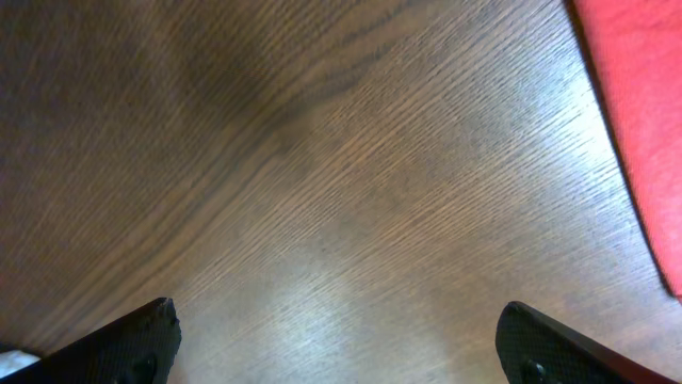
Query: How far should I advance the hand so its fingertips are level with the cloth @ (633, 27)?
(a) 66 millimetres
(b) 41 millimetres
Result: a
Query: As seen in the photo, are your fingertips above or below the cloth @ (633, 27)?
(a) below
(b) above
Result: a
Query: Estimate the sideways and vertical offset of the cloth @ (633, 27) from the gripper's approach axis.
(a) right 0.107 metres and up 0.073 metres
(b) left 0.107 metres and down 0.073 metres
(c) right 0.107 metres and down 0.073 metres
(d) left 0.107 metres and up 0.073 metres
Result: a
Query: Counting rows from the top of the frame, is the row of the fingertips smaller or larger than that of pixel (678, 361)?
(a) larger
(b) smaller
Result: b
